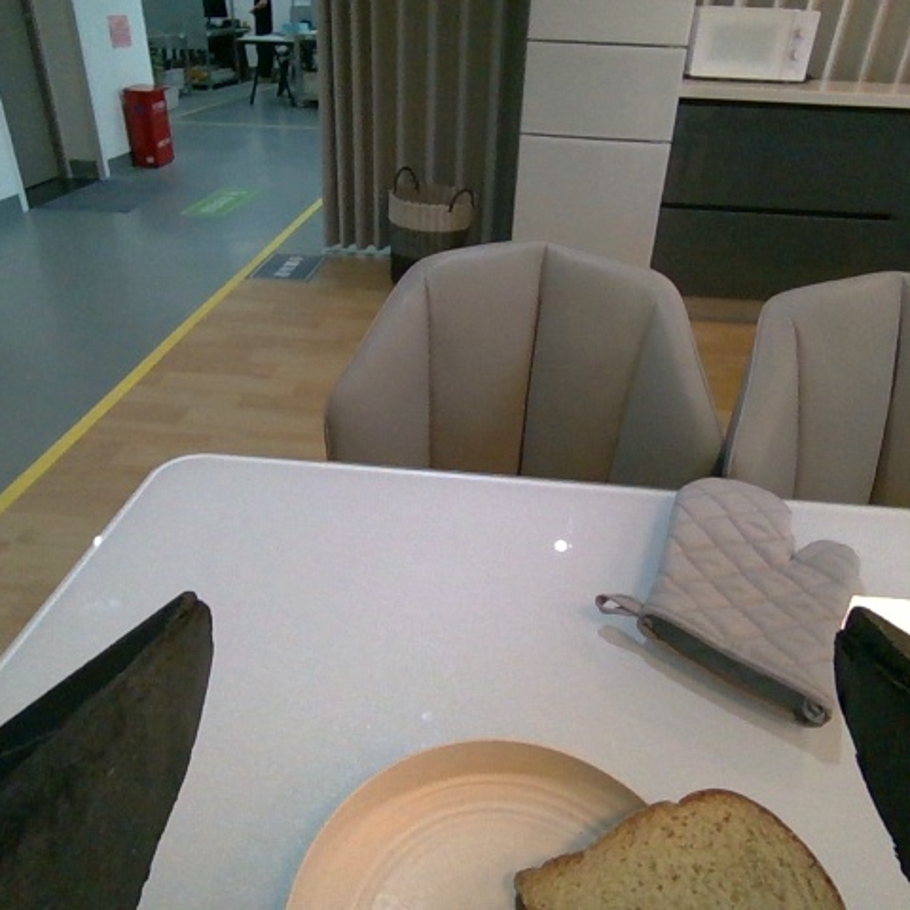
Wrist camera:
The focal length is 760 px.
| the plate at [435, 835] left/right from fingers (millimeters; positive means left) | 17 |
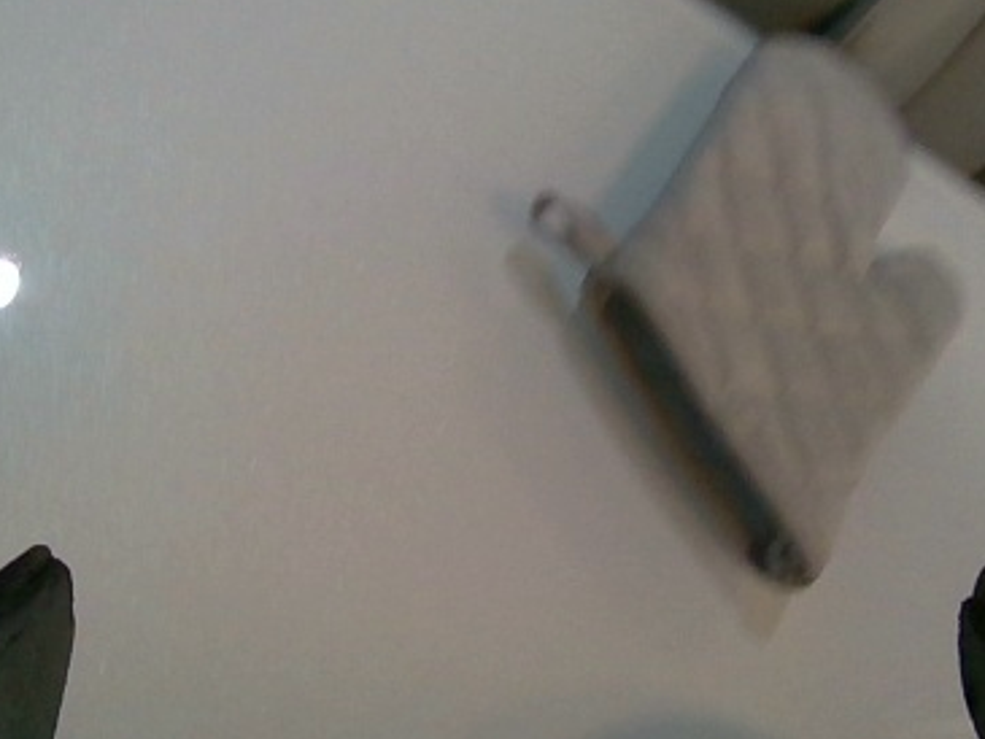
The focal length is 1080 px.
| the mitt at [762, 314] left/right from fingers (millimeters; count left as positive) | -130 |
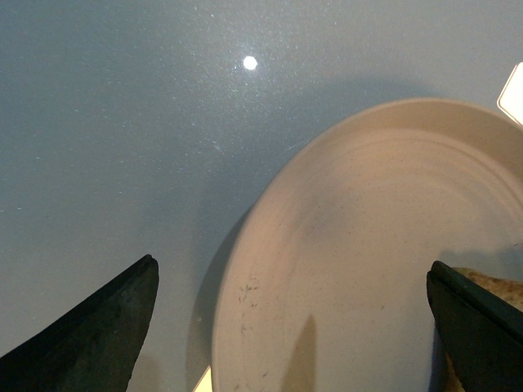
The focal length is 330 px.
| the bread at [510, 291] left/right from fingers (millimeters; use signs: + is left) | -112 |
